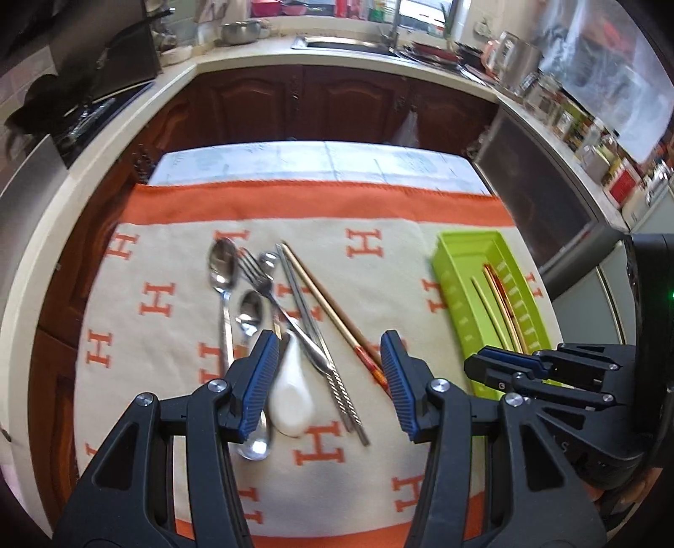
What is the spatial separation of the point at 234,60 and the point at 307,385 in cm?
86.3

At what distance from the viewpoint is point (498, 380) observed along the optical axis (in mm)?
123

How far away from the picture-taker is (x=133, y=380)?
0.200 m

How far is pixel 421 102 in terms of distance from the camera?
752 millimetres

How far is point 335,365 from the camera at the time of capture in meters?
0.244

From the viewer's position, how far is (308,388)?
0.753ft

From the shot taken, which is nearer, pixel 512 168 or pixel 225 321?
pixel 225 321

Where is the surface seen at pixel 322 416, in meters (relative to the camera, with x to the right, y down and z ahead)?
(-0.007, 0.143, 0.216)

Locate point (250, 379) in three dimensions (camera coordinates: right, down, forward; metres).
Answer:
(-0.029, 0.041, 0.084)

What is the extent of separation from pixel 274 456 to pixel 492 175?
3.499 ft

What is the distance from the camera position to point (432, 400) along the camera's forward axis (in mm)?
74

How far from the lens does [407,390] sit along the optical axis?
79 millimetres

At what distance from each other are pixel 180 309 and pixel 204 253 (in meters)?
0.077

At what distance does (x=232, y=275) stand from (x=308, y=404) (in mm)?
159

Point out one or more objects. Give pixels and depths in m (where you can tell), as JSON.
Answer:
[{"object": "metal bowl", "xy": [239, 30]}, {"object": "pale countertop", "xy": [236, 63], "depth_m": 0.582}, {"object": "tap", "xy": [394, 33]}, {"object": "orange-bordered cloth", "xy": [379, 269], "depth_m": 0.311}, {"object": "glass-fronted appliance", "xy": [543, 198]}]

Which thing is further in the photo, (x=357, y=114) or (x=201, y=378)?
(x=357, y=114)

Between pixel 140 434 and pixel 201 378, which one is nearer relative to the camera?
pixel 140 434

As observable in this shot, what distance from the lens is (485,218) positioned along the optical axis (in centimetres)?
39.1
